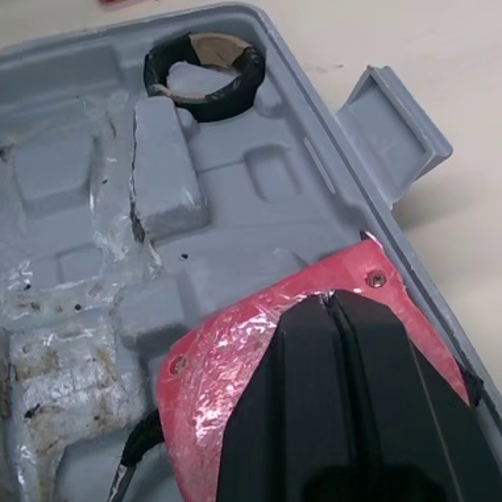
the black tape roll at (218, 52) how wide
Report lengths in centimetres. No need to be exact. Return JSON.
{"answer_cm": 4}
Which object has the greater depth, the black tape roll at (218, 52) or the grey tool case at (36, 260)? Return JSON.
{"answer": "black tape roll"}
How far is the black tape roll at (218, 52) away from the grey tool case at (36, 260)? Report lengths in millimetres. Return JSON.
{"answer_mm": 105}
